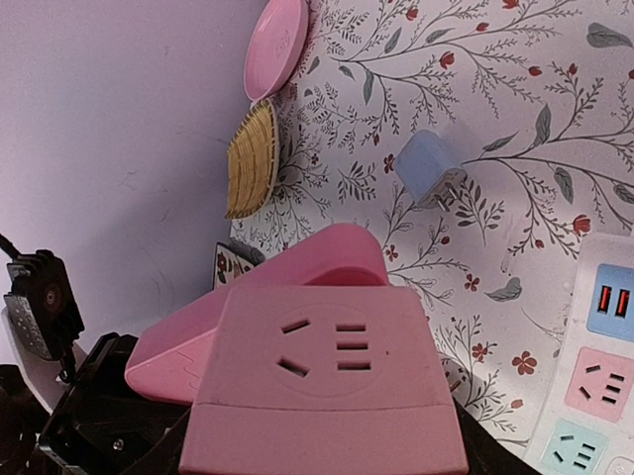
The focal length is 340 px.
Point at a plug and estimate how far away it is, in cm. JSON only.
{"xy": [428, 168], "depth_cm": 22.4}
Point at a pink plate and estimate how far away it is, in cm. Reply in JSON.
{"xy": [278, 39], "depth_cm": 49.4}
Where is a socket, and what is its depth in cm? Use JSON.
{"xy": [590, 398], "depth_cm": 11.8}
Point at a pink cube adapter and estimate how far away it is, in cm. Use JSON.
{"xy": [324, 383], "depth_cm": 7.1}
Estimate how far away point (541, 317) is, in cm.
17.4
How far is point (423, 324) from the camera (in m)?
0.088
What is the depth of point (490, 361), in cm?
20.1
